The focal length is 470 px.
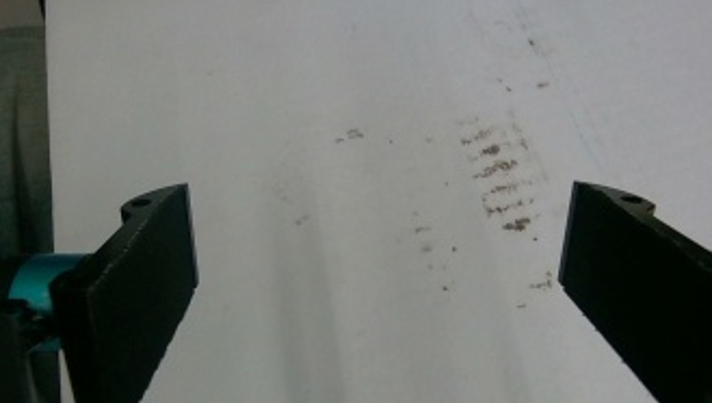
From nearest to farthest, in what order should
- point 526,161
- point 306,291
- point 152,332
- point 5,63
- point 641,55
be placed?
point 152,332 < point 306,291 < point 526,161 < point 641,55 < point 5,63

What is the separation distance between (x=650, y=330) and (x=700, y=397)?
0.036ft

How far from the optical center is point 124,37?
0.267m

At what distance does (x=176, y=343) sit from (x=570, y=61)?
289mm

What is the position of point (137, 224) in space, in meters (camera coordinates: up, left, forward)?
(-0.004, 0.036, 0.076)

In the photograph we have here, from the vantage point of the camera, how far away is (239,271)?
23.9 centimetres

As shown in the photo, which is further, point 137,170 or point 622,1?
point 622,1

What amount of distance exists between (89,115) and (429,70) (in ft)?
0.658

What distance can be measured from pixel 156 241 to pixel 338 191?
18.2cm

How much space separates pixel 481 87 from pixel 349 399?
19.4cm

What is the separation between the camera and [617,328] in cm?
8.8

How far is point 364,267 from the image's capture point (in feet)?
0.817

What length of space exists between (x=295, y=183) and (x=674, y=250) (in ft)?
0.660

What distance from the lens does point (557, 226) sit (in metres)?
0.273

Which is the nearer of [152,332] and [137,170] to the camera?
[152,332]

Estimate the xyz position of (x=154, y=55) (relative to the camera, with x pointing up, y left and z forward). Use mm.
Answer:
(86, 119, 267)

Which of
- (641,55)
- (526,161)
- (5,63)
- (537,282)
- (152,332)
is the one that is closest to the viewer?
(152,332)

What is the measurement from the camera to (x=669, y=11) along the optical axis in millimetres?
337

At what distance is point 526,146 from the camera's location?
285 mm

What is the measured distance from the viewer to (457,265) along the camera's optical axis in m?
0.257

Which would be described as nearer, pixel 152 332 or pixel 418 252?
pixel 152 332

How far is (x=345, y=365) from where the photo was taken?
23.3cm

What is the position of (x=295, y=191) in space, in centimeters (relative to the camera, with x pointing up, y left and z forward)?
(0.5, 3.3, 25.6)
